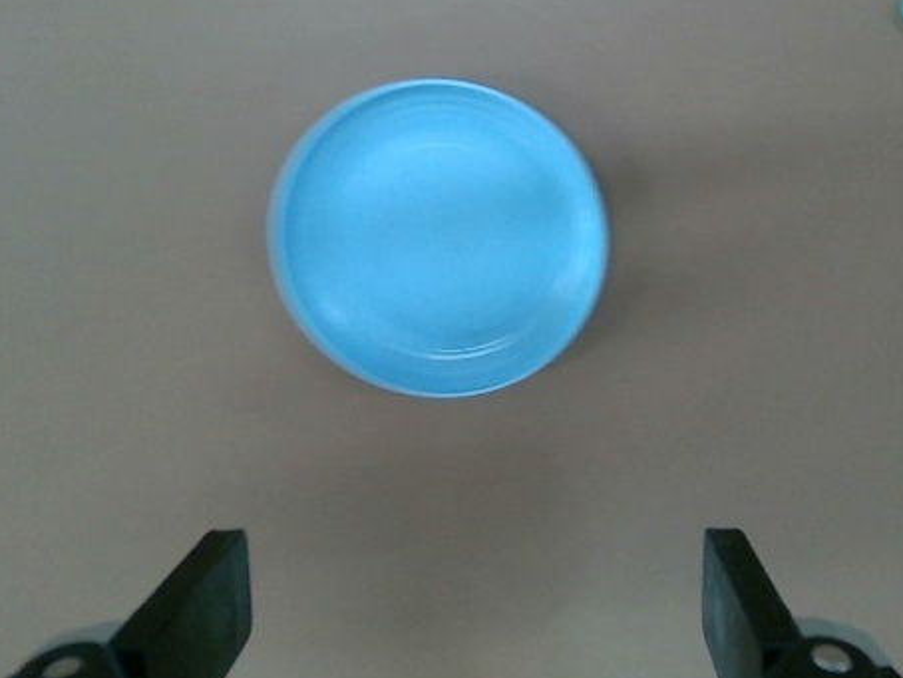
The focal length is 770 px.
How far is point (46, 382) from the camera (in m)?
0.510
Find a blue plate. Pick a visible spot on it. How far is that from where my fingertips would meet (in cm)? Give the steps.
Where the fingertips would meet: at (478, 546), depth ≈ 16.4 cm
Blue plate: at (438, 231), depth ≈ 47.8 cm
Ahead = object depth − fingertip depth = 47.8 − 16.4 = 31.4 cm
Right of the fingertips ≈ -4.5 cm
Down from the fingertips ≈ -7.7 cm
Straight-line distance = √(ahead² + right² + down²) = √(31.4² + (-4.5)² + (-7.7)²) = 32.6 cm
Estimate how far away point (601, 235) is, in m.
0.458
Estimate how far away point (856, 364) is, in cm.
51.4
